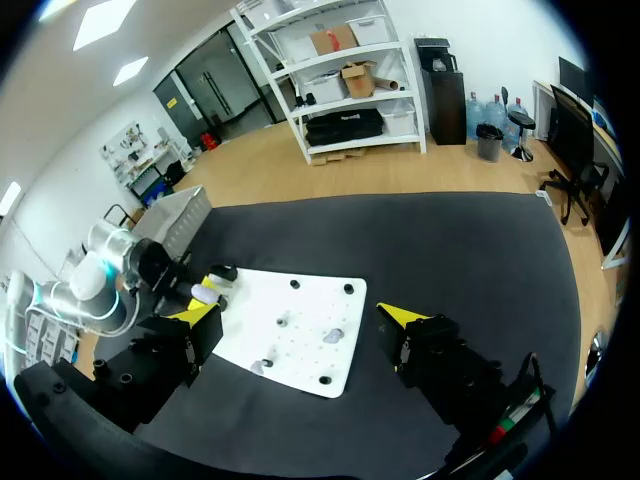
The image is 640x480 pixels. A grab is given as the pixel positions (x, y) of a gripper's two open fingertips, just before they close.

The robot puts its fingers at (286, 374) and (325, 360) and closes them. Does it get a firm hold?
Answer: No

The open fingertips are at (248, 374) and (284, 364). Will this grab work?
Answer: Yes

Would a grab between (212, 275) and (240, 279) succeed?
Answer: No

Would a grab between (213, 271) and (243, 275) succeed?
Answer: No

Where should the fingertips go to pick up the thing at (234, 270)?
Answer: [[222, 288], [231, 262]]

